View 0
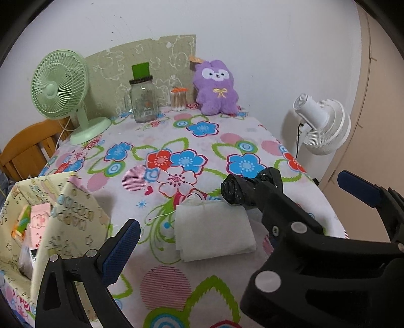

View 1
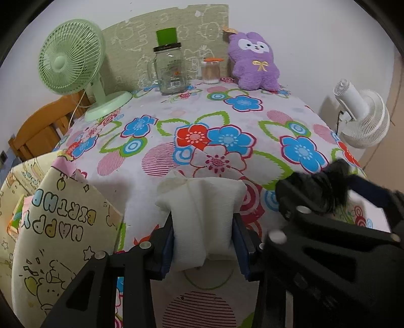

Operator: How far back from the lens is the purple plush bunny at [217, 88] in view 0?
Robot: Roughly 42.1 cm.
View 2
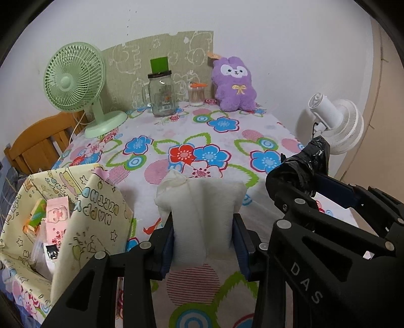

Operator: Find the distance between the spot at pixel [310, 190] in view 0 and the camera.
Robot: Maybe 23.1 cm.
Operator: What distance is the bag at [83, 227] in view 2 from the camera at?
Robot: The camera is 9.6 cm from the bag at [83, 227] in view 2.
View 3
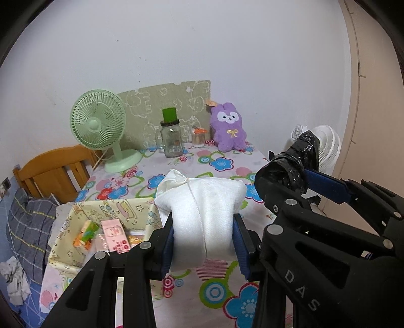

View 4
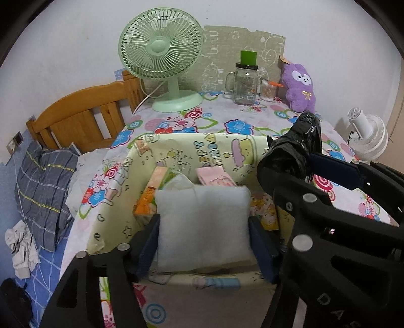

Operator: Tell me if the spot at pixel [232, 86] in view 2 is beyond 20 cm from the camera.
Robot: Yep
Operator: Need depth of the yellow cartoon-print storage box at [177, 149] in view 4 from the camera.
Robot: About 18.7 cm from the camera.
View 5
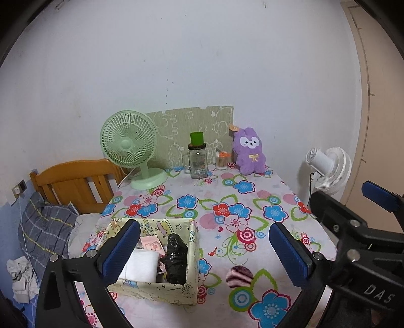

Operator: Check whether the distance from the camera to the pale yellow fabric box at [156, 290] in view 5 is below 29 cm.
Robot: Yep
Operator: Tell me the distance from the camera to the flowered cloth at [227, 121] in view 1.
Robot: 24.8 cm.
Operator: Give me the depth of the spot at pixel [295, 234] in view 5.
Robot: Somewhere near 34.2 cm.
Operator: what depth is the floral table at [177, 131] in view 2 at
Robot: About 36.7 cm.
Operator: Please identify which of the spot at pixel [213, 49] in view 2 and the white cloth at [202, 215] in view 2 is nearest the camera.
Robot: The closer one is the white cloth at [202, 215] in view 2.
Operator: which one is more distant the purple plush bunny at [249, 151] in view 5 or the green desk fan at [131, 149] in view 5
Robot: The purple plush bunny is the farther one.
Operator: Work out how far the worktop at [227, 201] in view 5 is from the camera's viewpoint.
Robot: Its depth is about 50.2 cm.
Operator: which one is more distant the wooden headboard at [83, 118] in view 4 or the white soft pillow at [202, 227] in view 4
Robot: I think the wooden headboard.
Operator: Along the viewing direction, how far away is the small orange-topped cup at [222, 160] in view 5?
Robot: It's roughly 68.8 cm from the lens.
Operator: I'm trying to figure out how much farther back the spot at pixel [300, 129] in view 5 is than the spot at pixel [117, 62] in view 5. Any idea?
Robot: About 23.4 cm further away.
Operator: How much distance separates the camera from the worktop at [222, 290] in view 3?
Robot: Looks like 20.6 cm.
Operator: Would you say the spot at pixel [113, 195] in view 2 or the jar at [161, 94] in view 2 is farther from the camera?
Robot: Probably the jar at [161, 94] in view 2.
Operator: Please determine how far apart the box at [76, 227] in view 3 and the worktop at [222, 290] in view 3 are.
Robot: About 30.8 cm.
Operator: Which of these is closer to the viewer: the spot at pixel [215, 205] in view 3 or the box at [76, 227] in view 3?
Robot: The spot at pixel [215, 205] in view 3 is closest.
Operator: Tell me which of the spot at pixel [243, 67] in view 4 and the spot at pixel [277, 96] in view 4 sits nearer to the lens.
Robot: The closer one is the spot at pixel [243, 67] in view 4.
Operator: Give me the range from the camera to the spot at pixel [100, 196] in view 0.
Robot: Close to 22.6 cm.
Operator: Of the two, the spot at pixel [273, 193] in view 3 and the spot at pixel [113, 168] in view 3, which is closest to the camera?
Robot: That's the spot at pixel [273, 193] in view 3.
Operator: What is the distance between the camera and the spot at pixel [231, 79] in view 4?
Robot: 49.4 cm.
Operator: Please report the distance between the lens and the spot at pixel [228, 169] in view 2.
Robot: Around 26.2 cm.
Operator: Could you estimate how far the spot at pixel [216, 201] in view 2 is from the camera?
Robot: That's 11.2 cm.
